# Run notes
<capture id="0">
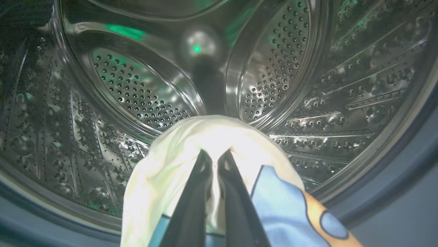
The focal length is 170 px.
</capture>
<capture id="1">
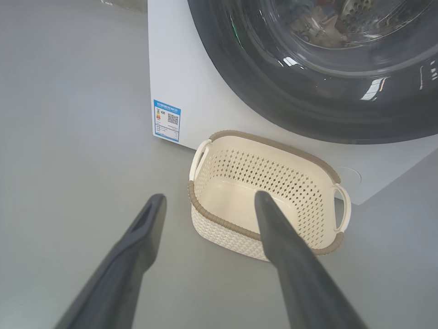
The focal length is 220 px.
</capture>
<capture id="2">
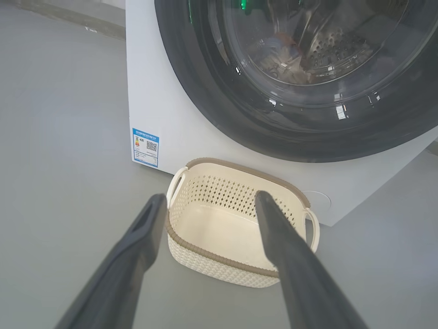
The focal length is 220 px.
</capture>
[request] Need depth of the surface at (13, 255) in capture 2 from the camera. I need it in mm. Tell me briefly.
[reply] The camera is 381 mm from the surface at (13, 255) in capture 2.
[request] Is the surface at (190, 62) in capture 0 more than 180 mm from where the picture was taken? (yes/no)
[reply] Yes.
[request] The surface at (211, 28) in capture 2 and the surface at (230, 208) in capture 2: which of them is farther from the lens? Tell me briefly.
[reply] It would be the surface at (230, 208) in capture 2.
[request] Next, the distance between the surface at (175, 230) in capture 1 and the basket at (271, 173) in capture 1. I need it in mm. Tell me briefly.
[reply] That's roughly 247 mm.
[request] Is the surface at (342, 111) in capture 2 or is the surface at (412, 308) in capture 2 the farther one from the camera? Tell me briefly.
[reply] The farther one is the surface at (412, 308) in capture 2.
